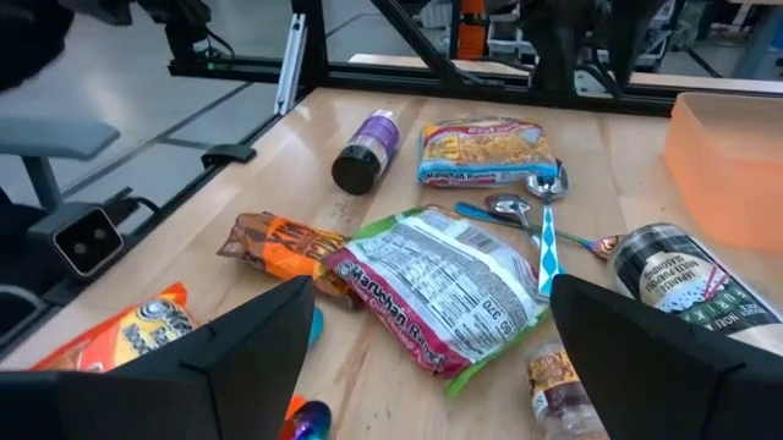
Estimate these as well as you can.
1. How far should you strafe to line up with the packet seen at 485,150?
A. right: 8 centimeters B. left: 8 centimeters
A
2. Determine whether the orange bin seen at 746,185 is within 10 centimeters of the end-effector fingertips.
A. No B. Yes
A
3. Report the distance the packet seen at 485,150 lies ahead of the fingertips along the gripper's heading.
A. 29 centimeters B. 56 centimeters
A
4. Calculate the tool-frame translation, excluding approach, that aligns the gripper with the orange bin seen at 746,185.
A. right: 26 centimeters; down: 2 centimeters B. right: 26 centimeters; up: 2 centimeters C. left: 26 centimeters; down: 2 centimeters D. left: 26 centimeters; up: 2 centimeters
A
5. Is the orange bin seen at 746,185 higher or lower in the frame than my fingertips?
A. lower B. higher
B
